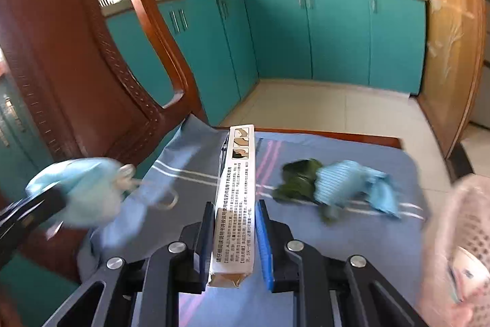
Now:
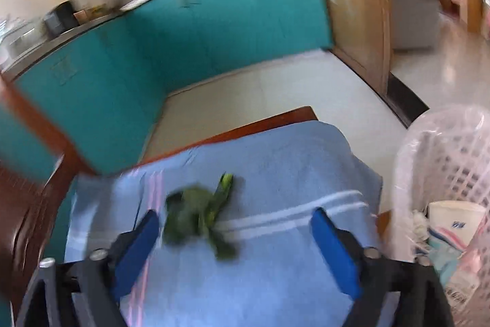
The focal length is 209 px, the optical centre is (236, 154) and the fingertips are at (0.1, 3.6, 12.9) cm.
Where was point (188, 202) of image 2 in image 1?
[311, 173]
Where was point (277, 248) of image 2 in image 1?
[362, 226]
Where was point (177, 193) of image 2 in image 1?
[298, 162]
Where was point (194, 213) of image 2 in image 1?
[312, 183]
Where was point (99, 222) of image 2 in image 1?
[196, 165]
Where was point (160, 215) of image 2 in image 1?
[272, 175]
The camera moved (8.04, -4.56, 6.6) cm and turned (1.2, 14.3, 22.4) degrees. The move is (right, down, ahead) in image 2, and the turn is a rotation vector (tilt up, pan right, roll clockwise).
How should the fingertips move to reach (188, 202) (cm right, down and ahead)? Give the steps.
Same point in image 1: (311, 173)
Lens distortion: too large to triangulate
Estimated depth: about 20.8 cm
Right of the camera: about -5.0 cm
Down from the camera: about 4.9 cm
Offset = (right, down, depth) - fingertips = (-5.0, 4.9, 20.8) - (0.1, 3.6, 12.9) = (-5.1, 1.3, 7.9) cm
Would closing now pinch that exact spot? no
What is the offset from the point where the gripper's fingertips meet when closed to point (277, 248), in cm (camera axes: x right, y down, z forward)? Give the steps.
Same point in image 1: (362, 226)
Lens distortion: too large to triangulate
Estimated depth: about 16.6 cm
Right of the camera: about 3.5 cm
Down from the camera: about 8.1 cm
Offset = (right, down, depth) - fingertips = (3.5, 8.1, 16.6) - (0.1, 3.6, 12.9) = (3.4, 4.5, 3.7) cm
Would closing now pinch that exact spot? no
